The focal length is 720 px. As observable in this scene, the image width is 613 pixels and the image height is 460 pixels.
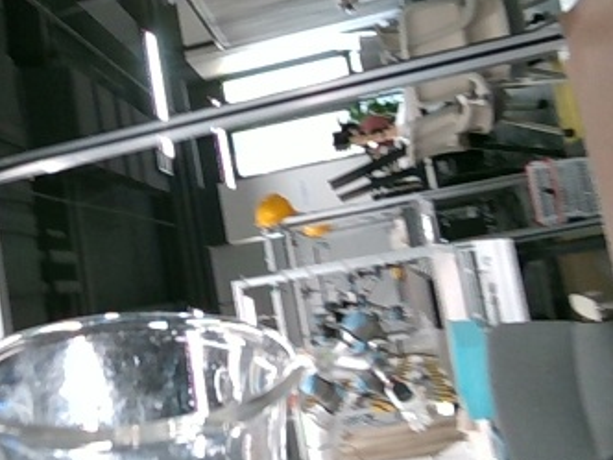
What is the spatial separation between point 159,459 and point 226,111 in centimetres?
125.6

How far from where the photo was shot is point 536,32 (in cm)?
129.2

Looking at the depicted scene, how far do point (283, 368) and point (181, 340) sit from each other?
2.5 cm

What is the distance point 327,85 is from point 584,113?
439 mm

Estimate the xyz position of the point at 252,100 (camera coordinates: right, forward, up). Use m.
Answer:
(-0.104, 1.329, 0.242)

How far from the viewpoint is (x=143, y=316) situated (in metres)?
0.137

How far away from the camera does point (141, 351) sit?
13.5cm

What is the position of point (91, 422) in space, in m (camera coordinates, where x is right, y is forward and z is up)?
(-0.040, 0.131, -0.036)

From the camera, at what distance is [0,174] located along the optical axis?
1.340m

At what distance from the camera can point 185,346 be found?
135 mm

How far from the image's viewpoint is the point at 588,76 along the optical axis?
4.020 feet

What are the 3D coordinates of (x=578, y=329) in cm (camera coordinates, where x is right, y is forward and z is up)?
(75.0, 211.9, -27.6)

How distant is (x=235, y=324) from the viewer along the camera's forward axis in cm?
13.2

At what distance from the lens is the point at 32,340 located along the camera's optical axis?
12.3 centimetres

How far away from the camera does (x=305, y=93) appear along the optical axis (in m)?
1.324
